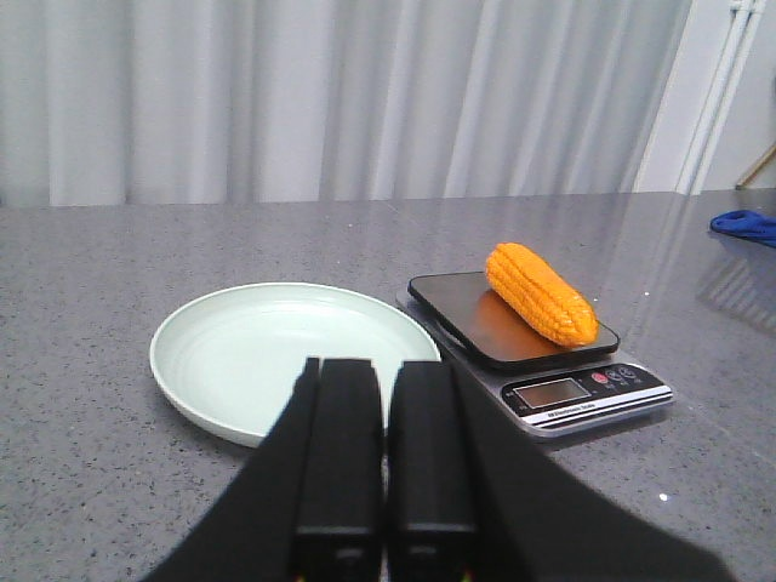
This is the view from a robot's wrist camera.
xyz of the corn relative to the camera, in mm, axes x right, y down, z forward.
[125, 34, 455]

